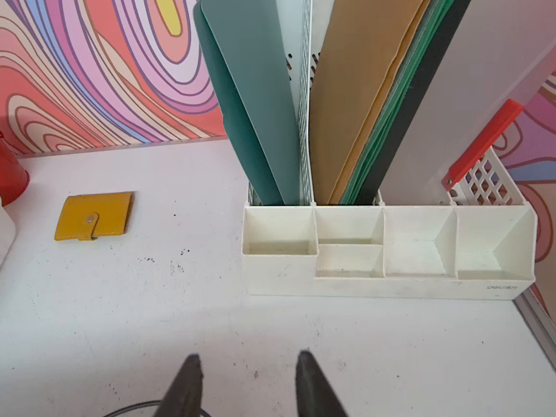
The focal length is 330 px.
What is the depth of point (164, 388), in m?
0.357
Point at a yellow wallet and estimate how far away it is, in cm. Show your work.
Position in the image: (94, 215)
Endpoints: (59, 219), (129, 214)
Size in the image = √((129 − 59)² + (219 − 214)²) = 70 px
Real size ≈ 10.8 cm
Distance from the camera = focal length × real size / size in the image = 330 × 10.8 / 70 = 50.9 cm
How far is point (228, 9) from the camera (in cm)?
30.5
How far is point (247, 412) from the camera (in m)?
0.339
